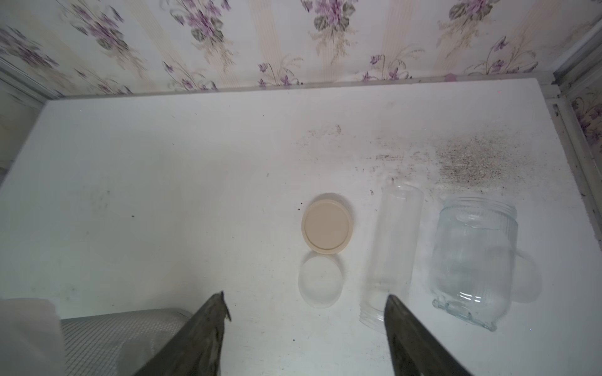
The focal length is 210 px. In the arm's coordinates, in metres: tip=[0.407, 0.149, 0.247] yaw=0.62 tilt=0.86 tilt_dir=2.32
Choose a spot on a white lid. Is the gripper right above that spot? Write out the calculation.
White lid: pixel (320, 281)
Spot straight below the gripper: (327, 288)
Error right in the picture: about -0.009 m
Error up in the picture: about 0.009 m
Picture right, in the arm's axes = (cos(yaw), sin(yaw)) = (cos(0.62), sin(0.62)) = (0.814, 0.581)
Picture up, in the arm's axes = (-sin(yaw), cos(yaw)) = (-0.581, 0.814)
Move = error right * picture right + error up * picture up = -0.009 * (0.814, 0.581) + 0.009 * (-0.581, 0.814) = (-0.013, 0.002) m
Target = tip + move = (0.407, 0.149) + (-0.013, 0.002) = (0.394, 0.151) m
Distance to move = sqrt((-0.013)^2 + 0.002^2) = 0.013 m
Lined up (within 0.02 m)? 0.013 < 0.02, so yes
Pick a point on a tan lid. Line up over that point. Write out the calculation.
Tan lid: pixel (327, 226)
Spot straight below the gripper: (327, 288)
Error right in the picture: about 0.003 m
Error up in the picture: about 0.085 m
Picture right, in the arm's axes = (cos(yaw), sin(yaw)) = (cos(0.62), sin(0.62)) = (0.814, 0.581)
Picture up, in the arm's axes = (-sin(yaw), cos(yaw)) = (-0.581, 0.814)
Move = error right * picture right + error up * picture up = 0.003 * (0.814, 0.581) + 0.085 * (-0.581, 0.814) = (-0.047, 0.071) m
Target = tip + move = (0.407, 0.149) + (-0.047, 0.071) = (0.360, 0.220) m
Distance to move = sqrt((-0.047)^2 + 0.071^2) = 0.085 m
Lined up before the move (within 0.02 m)? 0.085 >= 0.02, so no
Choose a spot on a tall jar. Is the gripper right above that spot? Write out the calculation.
Tall jar: pixel (396, 254)
Spot straight below the gripper: (327, 288)
Error right in the picture: about 0.104 m
Error up in the picture: about 0.046 m
Picture right, in the arm's axes = (cos(yaw), sin(yaw)) = (cos(0.62), sin(0.62)) = (0.814, 0.581)
Picture up, in the arm's axes = (-sin(yaw), cos(yaw)) = (-0.581, 0.814)
Move = error right * picture right + error up * picture up = 0.104 * (0.814, 0.581) + 0.046 * (-0.581, 0.814) = (0.058, 0.098) m
Target = tip + move = (0.407, 0.149) + (0.058, 0.098) = (0.465, 0.247) m
Distance to move = sqrt(0.058^2 + 0.098^2) = 0.114 m
Lined up (within 0.02 m)? 0.114 >= 0.02, so no
